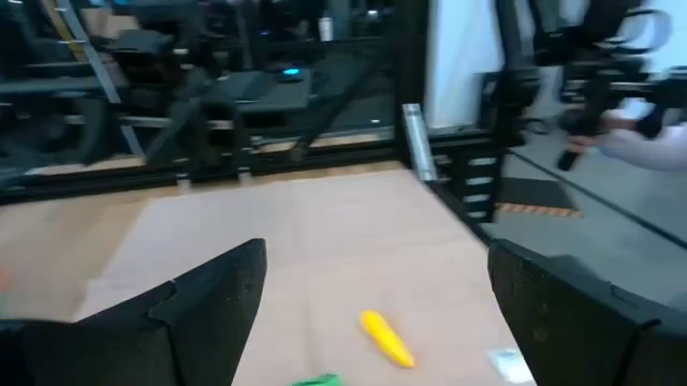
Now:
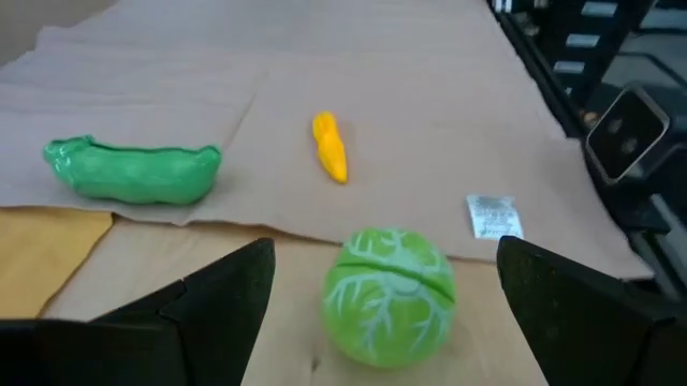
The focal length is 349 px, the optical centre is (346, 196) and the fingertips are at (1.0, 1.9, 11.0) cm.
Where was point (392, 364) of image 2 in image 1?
out of view
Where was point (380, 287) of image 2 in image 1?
out of view
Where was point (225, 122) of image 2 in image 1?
[301, 340]
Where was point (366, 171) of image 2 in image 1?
[421, 352]
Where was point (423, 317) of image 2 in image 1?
out of view
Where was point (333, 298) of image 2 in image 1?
out of view
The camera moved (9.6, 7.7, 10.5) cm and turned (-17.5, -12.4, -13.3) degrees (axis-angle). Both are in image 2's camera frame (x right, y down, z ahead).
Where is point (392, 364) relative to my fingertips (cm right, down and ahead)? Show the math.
Match in image 1: out of view, so can't triangulate
Estimated depth ≈ 11.3 cm
Right of the camera = (x - centre x) × depth / focal length = (392 - 346) × 11.3 / 349 = 1.5 cm
Down from the camera = (y - centre y) × depth / focal length = (364 - 196) × 11.3 / 349 = 5.4 cm
From the fingertips = (right, down, depth) - fingertips = (1.5, 5.4, 11.3) - (1.0, 1.9, 11.0) = (0.5, 3.5, 0.3) cm
Between the fingers? no
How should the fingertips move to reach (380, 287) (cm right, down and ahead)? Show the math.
Match in image 1: out of view, so can't triangulate
Estimated depth ≈ 11.3 cm
Right of the camera = (x - centre x) × depth / focal length = (380 - 346) × 11.3 / 349 = 1.1 cm
Down from the camera = (y - centre y) × depth / focal length = (287 - 196) × 11.3 / 349 = 2.9 cm
From the fingertips = (right, down, depth) - fingertips = (1.1, 2.9, 11.3) - (1.0, 1.9, 11.0) = (0.1, 1.0, 0.3) cm
Between the fingers? maybe
